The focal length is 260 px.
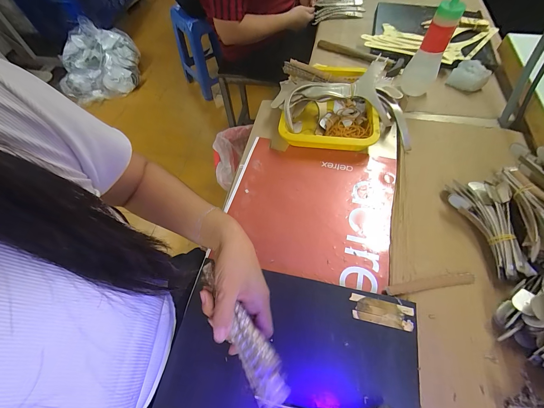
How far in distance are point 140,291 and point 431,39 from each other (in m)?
0.668

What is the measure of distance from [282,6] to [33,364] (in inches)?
41.02

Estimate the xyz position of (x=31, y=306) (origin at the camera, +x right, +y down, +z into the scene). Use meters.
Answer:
(-0.156, 0.066, 0.165)

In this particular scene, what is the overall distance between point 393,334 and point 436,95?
1.871ft

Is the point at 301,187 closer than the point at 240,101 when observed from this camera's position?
Yes

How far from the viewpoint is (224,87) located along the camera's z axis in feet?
3.658

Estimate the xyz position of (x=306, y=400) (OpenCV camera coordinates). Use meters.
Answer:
(0.041, 0.231, 0.300)

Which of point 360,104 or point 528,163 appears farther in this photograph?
point 360,104

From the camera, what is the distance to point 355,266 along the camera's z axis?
1.317 ft

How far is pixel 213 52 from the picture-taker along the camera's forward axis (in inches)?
70.16

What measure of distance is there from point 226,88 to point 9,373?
1133 mm

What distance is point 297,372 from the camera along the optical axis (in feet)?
1.041

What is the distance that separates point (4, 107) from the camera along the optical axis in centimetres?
16.3

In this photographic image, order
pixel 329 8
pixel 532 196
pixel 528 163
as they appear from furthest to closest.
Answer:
pixel 329 8 > pixel 528 163 > pixel 532 196

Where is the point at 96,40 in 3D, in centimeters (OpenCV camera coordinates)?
(-120.5, -112.7, 175.2)

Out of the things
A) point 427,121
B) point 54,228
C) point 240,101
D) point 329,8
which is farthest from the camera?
point 240,101

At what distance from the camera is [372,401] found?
0.965 ft

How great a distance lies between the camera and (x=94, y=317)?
19.6 cm

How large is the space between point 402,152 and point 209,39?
1702mm

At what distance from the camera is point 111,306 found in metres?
0.209

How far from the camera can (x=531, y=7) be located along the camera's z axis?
0.921 metres

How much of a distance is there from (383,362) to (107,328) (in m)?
0.305

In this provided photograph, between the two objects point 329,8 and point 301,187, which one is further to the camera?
point 329,8
